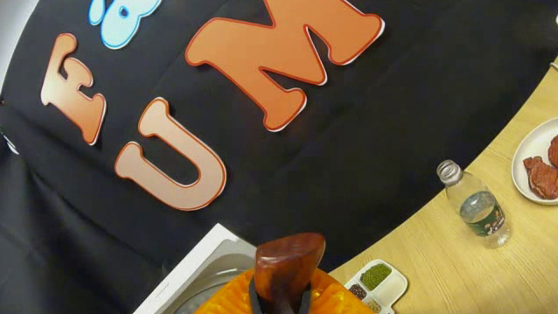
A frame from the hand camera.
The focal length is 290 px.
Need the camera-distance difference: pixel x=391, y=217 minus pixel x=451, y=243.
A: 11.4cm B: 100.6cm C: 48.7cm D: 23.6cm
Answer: D
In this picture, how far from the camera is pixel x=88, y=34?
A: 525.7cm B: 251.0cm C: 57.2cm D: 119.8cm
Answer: C
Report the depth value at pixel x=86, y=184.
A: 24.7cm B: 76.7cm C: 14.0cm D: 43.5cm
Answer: B
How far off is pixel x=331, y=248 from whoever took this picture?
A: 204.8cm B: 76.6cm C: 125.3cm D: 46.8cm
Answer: B
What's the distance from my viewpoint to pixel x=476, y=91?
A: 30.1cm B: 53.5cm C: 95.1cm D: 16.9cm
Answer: B
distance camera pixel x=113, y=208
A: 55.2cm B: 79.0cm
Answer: B
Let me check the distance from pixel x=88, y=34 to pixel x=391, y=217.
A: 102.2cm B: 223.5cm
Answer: A
